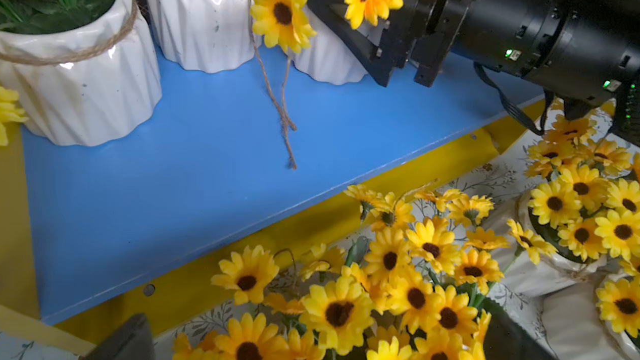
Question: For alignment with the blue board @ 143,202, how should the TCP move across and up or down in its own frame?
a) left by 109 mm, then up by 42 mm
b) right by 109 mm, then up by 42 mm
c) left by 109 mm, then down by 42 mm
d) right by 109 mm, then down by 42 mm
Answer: c)

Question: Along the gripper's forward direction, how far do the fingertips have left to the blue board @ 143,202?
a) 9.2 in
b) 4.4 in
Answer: b)

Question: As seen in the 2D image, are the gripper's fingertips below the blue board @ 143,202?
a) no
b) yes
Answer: b)

